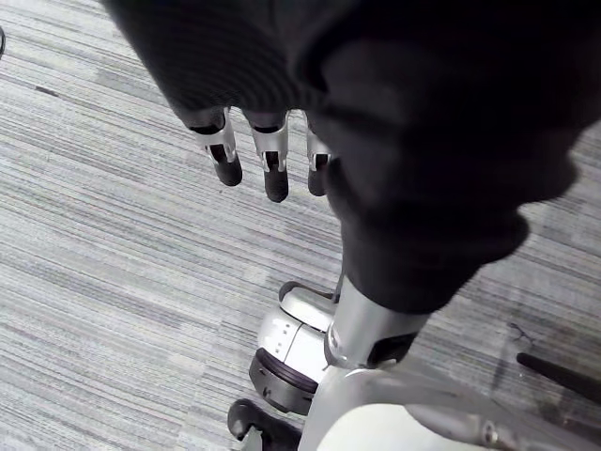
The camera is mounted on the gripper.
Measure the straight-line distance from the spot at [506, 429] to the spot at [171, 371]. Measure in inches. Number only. 25.0
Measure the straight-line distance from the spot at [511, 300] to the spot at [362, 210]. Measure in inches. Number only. 26.7
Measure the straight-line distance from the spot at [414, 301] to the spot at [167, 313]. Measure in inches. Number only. 24.3
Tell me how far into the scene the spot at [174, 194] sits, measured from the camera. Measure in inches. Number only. 24.0
